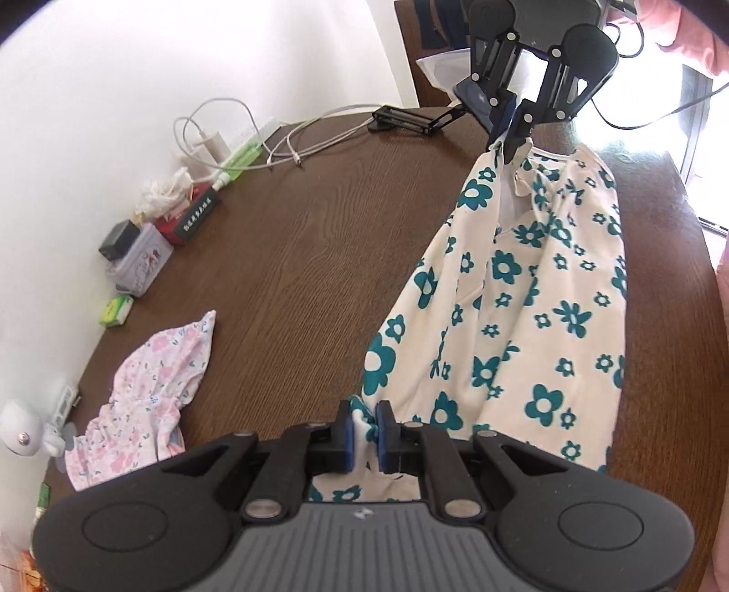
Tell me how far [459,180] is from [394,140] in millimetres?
154

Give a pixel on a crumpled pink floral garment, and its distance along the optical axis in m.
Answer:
(151, 387), 0.303 m

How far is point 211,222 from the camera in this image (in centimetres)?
48.5

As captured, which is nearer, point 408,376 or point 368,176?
point 408,376

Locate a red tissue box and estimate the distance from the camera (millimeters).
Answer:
(191, 218), 478 millimeters

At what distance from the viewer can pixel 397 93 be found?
1087 millimetres

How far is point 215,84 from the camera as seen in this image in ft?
1.673

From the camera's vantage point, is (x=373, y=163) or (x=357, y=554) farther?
(x=373, y=163)

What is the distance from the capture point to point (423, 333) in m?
0.182

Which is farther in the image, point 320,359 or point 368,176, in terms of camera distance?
point 368,176

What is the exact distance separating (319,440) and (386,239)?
10.49 inches

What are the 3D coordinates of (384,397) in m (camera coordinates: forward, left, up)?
(0.163, -0.010, -0.033)

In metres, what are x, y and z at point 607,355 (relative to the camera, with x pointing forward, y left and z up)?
(0.194, -0.171, -0.018)

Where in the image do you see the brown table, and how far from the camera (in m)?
(310, 237), 0.377 m

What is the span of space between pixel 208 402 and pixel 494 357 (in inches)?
10.32

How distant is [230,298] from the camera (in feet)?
1.216

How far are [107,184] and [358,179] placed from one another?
16.59 inches

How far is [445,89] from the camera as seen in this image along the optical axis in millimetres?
658

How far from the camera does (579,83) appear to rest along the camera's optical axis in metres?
0.154

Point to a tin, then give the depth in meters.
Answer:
(136,269), 0.433 meters

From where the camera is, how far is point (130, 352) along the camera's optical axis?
39.5cm
